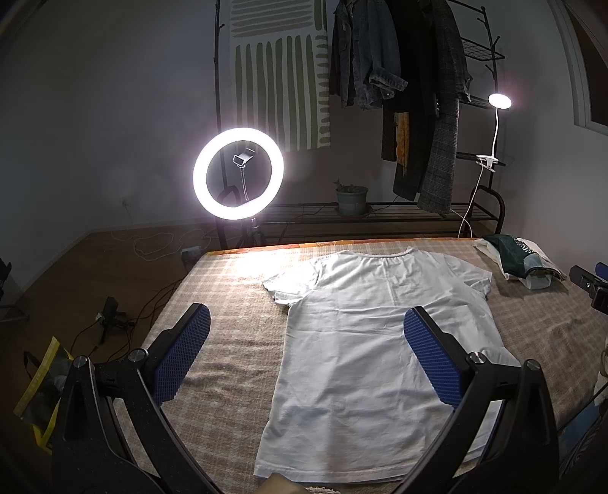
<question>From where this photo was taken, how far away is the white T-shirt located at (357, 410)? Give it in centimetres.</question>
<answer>Its depth is about 25.0 centimetres.</answer>
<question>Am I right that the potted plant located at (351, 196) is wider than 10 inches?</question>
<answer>Nope.</answer>
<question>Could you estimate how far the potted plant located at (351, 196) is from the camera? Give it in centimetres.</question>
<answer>The camera is 102.0 centimetres from the potted plant located at (351, 196).</answer>
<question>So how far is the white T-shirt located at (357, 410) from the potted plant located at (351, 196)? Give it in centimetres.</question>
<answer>Somewhere around 89.2 centimetres.</answer>
